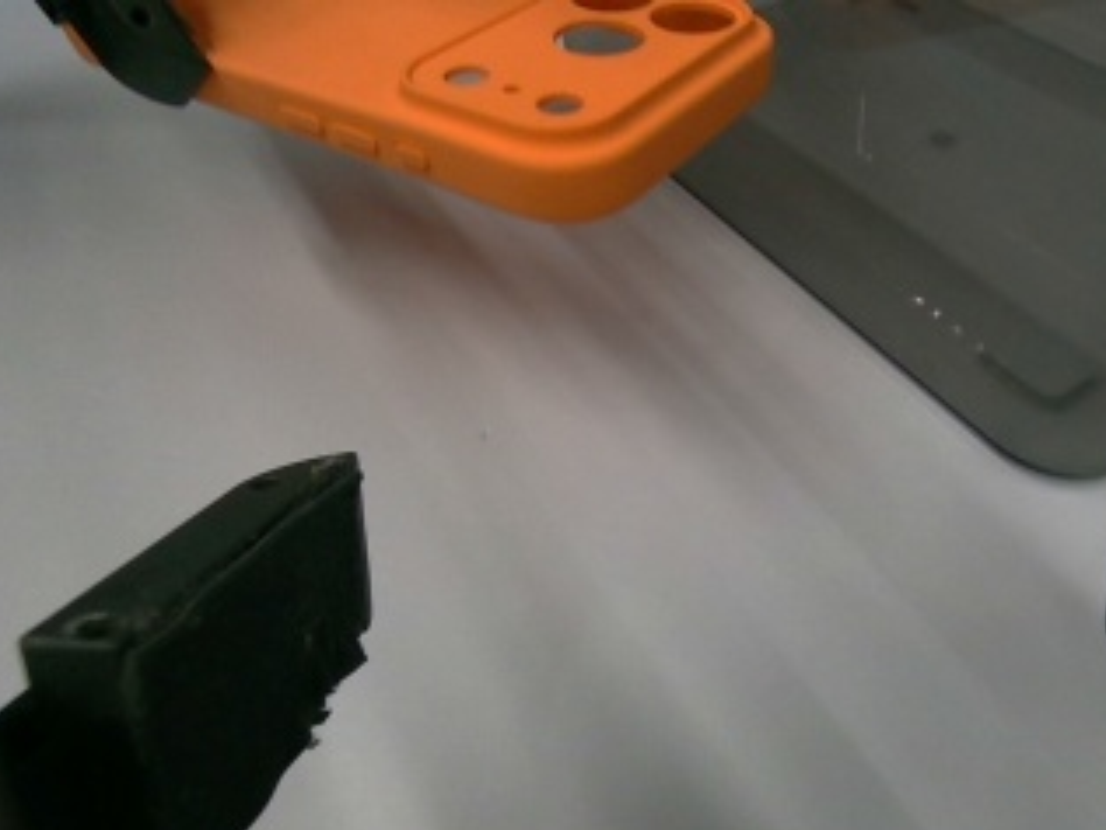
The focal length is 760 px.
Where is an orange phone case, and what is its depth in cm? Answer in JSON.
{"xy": [533, 99], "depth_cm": 12.8}
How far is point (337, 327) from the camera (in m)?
0.206
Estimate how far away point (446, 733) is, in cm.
13.9
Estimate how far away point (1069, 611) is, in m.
0.150
